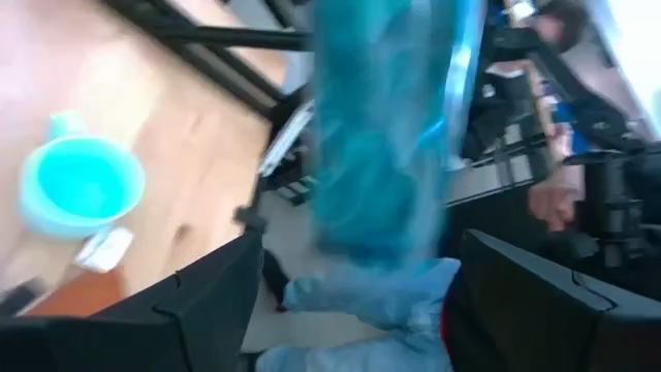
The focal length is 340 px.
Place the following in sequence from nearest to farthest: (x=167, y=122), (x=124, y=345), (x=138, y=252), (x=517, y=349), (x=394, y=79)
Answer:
(x=124, y=345), (x=517, y=349), (x=394, y=79), (x=138, y=252), (x=167, y=122)

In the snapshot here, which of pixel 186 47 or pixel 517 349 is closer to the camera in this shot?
pixel 517 349

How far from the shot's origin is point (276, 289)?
1336mm

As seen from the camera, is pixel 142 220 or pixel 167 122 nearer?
pixel 142 220

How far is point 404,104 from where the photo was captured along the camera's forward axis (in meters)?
0.149

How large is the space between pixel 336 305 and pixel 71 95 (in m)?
0.903

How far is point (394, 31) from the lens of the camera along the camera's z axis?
13.9 cm

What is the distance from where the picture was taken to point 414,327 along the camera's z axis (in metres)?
0.773

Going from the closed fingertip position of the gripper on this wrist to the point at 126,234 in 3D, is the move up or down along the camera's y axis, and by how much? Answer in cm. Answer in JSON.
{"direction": "down", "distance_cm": 3.4}

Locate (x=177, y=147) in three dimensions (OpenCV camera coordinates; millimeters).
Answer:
(-224, -60, 478)

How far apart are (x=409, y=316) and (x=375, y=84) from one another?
757mm

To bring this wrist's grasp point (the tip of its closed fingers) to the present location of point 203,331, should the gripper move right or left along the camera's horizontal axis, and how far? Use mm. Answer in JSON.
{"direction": "left", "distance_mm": 37}

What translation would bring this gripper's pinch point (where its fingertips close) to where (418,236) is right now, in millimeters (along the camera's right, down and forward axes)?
(33, 4, 57)

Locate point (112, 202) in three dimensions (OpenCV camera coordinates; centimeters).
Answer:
(-23.0, 1.3, 34.5)

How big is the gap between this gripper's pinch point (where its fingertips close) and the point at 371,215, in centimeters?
5.8

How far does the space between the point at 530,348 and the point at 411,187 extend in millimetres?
91

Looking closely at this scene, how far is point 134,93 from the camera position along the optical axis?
1.498ft

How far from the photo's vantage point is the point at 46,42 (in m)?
0.397

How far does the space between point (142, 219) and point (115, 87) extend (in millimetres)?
182

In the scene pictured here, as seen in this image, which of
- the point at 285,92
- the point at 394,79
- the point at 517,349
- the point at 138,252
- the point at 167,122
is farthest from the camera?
the point at 285,92

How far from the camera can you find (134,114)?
17.64 inches

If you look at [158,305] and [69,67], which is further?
[69,67]

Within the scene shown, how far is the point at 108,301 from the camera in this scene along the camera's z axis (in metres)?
0.361

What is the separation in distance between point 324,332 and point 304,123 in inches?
43.98

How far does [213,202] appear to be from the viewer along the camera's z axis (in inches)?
19.43

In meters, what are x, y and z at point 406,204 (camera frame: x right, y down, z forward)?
(0.035, 0.007, 0.161)

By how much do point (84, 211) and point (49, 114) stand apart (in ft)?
0.410
